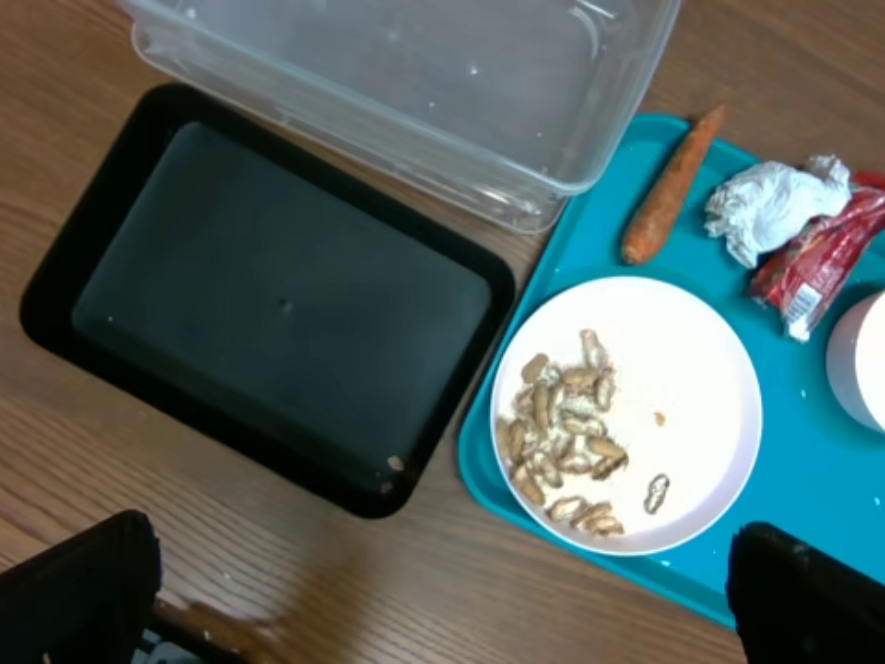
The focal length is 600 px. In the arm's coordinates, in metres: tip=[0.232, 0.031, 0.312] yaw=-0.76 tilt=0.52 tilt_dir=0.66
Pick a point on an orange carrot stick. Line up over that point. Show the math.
Orange carrot stick: pixel (651, 224)
Where the gripper would land: (404, 411)
Offset right in the picture ≈ 0.163 m
Offset up in the picture ≈ 0.127 m
Picture right, in the arm's axes = (cos(yaw), sin(yaw)) = (cos(-0.76), sin(-0.76)) = (0.725, -0.689)
Picture up, in the arm's axes = (-sin(yaw), cos(yaw)) = (0.689, 0.725)
Move = offset right · picture right + offset up · picture up = 0.163 · (0.725, -0.689) + 0.127 · (0.689, 0.725) = (0.206, -0.020) m
Target = tip + move = (0.232, 0.031) + (0.206, -0.020) = (0.438, 0.011) m
Length of the move = √(0.206² + (-0.020)²) = 0.207 m
Lined up already (within 0.02 m)? 0.207 ≥ 0.02, so no
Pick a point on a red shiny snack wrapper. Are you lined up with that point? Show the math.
Red shiny snack wrapper: pixel (799, 283)
Where the gripper would land: (404, 411)
Offset right in the picture ≈ 0.268 m
Offset up in the picture ≈ 0.090 m
Picture right, in the arm's axes = (cos(yaw), sin(yaw)) = (cos(-0.76), sin(-0.76)) = (0.725, -0.689)
Picture up, in the arm's axes = (-sin(yaw), cos(yaw)) = (0.689, 0.725)
Move = offset right · picture right + offset up · picture up = 0.268 · (0.725, -0.689) + 0.090 · (0.689, 0.725) = (0.256, -0.119) m
Target = tip + move = (0.232, 0.031) + (0.256, -0.119) = (0.488, -0.088) m
Length of the move = √(0.256² + (-0.119)²) = 0.282 m
Lined up (within 0.02 m)? 0.282 ≥ 0.02, so no
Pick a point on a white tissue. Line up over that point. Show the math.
White tissue: pixel (762, 205)
Where the gripper would land: (404, 411)
Offset right in the picture ≈ 0.237 m
Offset up in the picture ≈ 0.140 m
Picture right, in the arm's axes = (cos(yaw), sin(yaw)) = (cos(-0.76), sin(-0.76)) = (0.725, -0.689)
Picture up, in the arm's axes = (-sin(yaw), cos(yaw)) = (0.689, 0.725)
Move = offset right · picture right + offset up · picture up = 0.237 · (0.725, -0.689) + 0.140 · (0.689, 0.725) = (0.268, -0.062) m
Target = tip + move = (0.232, 0.031) + (0.268, -0.062) = (0.500, -0.031) m
Length of the move = √(0.268² + (-0.062)²) = 0.275 m
Lined up already (within 0.02 m)? 0.275 ≥ 0.02, so no
